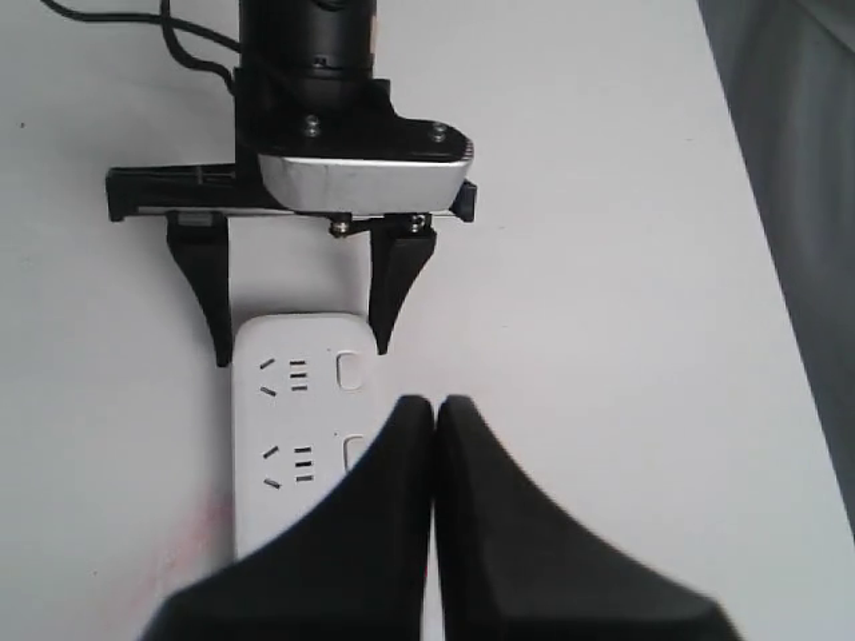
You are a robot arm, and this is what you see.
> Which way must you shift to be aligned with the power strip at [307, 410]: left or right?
Should be left.
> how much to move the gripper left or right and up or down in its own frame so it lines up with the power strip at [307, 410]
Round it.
It's 6 cm left and 9 cm down.
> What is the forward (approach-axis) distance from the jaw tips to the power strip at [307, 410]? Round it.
Estimated 18 cm.
